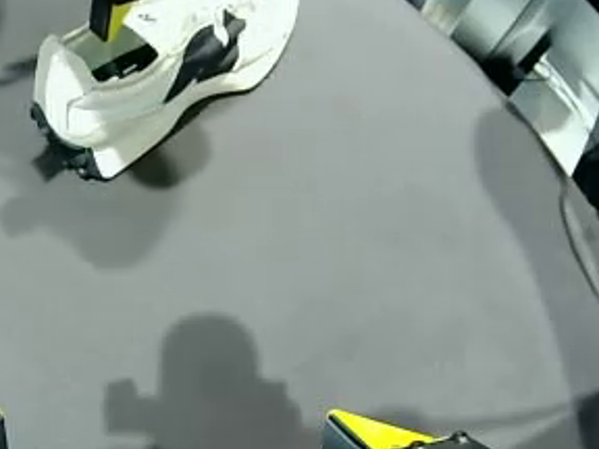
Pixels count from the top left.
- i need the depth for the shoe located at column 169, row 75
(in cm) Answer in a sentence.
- The image puts the shoe located at column 169, row 75 at a depth of 29.7 centimetres.
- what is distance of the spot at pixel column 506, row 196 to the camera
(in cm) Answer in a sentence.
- The spot at pixel column 506, row 196 is at a depth of 43.8 centimetres.
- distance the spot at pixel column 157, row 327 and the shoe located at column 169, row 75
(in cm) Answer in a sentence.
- The distance from the spot at pixel column 157, row 327 to the shoe located at column 169, row 75 is 18.5 centimetres.
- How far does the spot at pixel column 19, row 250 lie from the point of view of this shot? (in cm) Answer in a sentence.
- The estimated depth of the spot at pixel column 19, row 250 from the camera is 29.1 centimetres.
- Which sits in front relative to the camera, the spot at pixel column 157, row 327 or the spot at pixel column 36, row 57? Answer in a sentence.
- Comparing the spot at pixel column 157, row 327 with the spot at pixel column 36, row 57, the nearer to the camera is the spot at pixel column 157, row 327.
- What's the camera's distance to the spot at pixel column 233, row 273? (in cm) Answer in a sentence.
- Seen from the camera, the spot at pixel column 233, row 273 lies at a depth of 33.2 centimetres.
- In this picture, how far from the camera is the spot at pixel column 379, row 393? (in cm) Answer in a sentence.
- In this image, the depth of the spot at pixel column 379, row 393 is roughly 33.0 centimetres.
